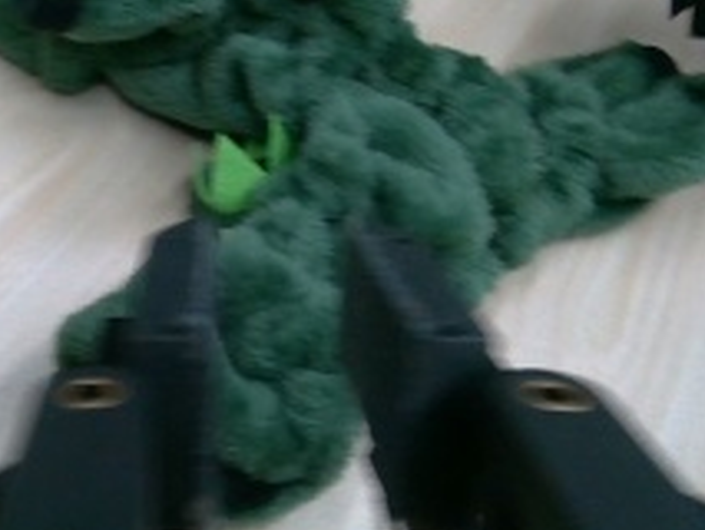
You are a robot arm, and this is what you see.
Input: Which sits in front relative to the camera, the point at x=292, y=253 or the small bright green tag located at x=236, y=170?
Output: The point at x=292, y=253 is closer to the camera.
Input: distance the point at x=276, y=120 and the small bright green tag located at x=236, y=170
Output: That's roughly 0.019 m.
Input: Say how far the point at x=557, y=130 is from the point at x=633, y=84.
Output: My estimate is 0.042 m.
Input: Seen from the camera, which is farther off, the point at x=445, y=505 or the point at x=150, y=14?
Output: That would be the point at x=150, y=14.
